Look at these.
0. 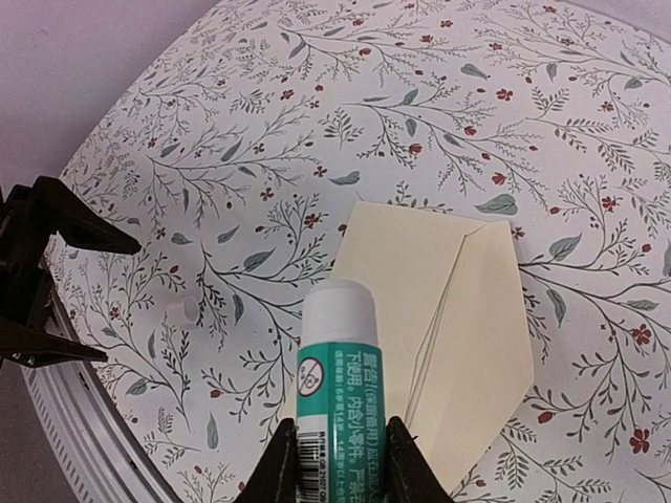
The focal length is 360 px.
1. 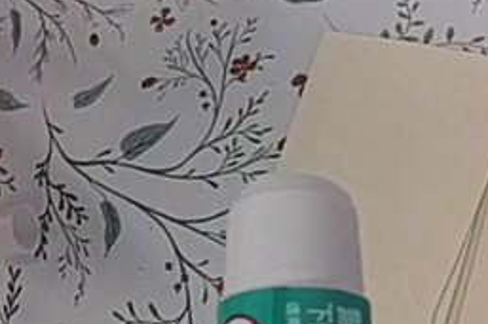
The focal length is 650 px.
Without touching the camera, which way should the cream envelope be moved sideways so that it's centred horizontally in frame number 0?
left

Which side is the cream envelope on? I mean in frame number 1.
right

